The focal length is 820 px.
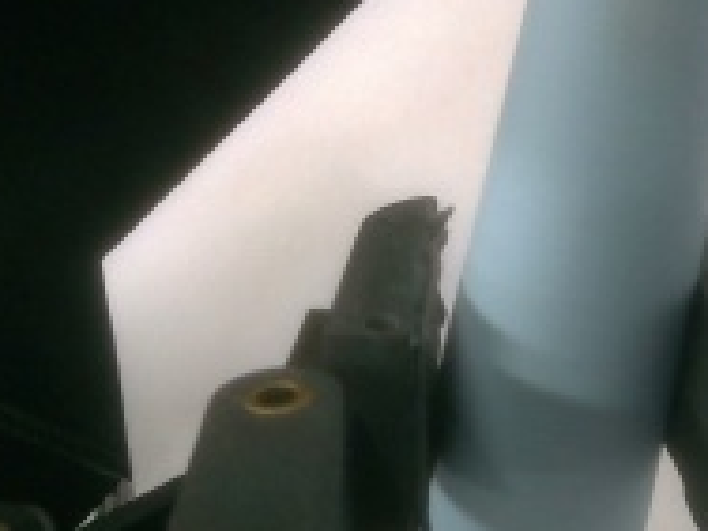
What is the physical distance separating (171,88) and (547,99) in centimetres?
68.6

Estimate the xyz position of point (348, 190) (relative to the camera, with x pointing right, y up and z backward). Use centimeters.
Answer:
(-0.1, 2.9, -31.7)

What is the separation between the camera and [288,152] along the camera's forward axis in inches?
15.02

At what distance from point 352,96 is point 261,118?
8.1 centimetres

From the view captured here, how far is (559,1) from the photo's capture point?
0.078 metres

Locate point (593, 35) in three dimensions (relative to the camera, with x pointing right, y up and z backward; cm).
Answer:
(2.3, 2.2, -7.5)

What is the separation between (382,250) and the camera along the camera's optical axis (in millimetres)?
91

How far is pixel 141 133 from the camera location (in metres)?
0.747

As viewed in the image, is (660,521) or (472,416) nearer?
(472,416)

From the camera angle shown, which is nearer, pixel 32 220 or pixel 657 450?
pixel 657 450

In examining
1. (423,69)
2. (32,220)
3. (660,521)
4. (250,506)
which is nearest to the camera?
(250,506)

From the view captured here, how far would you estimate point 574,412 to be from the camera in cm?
7.8

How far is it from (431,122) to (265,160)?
0.117m

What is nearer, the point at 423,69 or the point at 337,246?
the point at 337,246

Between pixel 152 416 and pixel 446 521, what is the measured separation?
0.249 metres

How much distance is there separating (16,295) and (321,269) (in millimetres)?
608

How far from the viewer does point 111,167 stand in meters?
0.761

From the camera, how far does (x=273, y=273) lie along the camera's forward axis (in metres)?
0.319

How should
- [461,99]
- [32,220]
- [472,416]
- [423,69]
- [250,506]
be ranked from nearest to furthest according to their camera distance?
[250,506] → [472,416] → [461,99] → [423,69] → [32,220]

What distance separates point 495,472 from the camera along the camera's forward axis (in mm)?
82

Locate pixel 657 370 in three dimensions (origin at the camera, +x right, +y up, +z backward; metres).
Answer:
(0.030, -0.011, -0.079)

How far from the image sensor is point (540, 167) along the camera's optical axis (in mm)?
78

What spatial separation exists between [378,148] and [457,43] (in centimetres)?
5.6
